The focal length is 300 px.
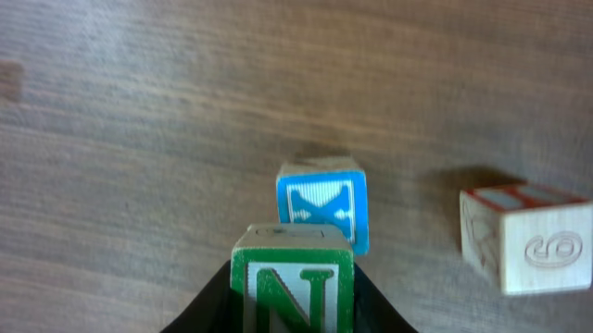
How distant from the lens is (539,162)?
12.3 centimetres

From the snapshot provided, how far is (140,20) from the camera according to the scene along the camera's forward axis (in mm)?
122

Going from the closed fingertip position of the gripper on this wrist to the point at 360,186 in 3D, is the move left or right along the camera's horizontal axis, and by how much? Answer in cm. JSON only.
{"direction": "right", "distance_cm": 2.2}

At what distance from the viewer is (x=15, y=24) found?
126mm

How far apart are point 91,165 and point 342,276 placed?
0.406 ft

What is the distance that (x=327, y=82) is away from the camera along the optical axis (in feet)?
0.401

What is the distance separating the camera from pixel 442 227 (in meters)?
0.130

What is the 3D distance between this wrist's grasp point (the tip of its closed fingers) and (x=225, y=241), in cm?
5.3

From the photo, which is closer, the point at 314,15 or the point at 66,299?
the point at 314,15

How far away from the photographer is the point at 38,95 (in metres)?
0.130

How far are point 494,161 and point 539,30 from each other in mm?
52

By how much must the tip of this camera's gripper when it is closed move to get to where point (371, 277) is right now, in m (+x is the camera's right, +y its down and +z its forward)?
(0.035, 0.016, 0.042)

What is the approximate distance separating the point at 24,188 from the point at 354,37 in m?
0.163

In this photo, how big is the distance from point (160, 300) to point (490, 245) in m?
0.146

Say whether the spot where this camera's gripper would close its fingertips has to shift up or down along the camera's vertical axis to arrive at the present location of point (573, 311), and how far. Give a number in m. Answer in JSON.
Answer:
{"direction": "down", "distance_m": 0.030}

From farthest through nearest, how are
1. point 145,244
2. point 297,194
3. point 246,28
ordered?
point 145,244
point 246,28
point 297,194

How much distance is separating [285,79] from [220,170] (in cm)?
4.8

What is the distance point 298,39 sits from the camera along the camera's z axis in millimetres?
120

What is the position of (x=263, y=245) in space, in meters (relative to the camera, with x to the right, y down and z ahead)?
(-0.007, 0.020, 0.075)

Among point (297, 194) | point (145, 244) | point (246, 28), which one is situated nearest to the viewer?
point (297, 194)

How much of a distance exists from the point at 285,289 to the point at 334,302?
0.040ft

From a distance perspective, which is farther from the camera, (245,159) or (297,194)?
(245,159)

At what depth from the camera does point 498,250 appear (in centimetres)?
10.4

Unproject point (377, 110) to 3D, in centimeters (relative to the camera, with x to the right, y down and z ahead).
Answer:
(3.4, -2.3, 12.3)

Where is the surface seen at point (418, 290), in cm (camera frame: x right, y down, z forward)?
(5.7, 5.7, 13.6)

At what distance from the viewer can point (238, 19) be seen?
120 mm
